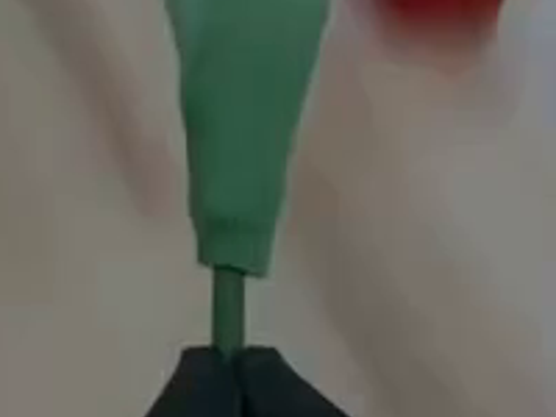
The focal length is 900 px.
Q: Camera distance of the point at column 365, row 84?
A: Somewhere near 34.4 centimeters.
Q: If you measured from the camera, would the point at column 201, row 376 or the point at column 396, row 54 be closer?
A: That would be the point at column 201, row 376.
Q: I'd like to know the distance between the point at column 435, row 321 and the point at column 396, row 54.
A: ~11.0 centimeters
Q: Depth reading at the point at column 59, row 346?
A: About 27.0 centimeters from the camera.
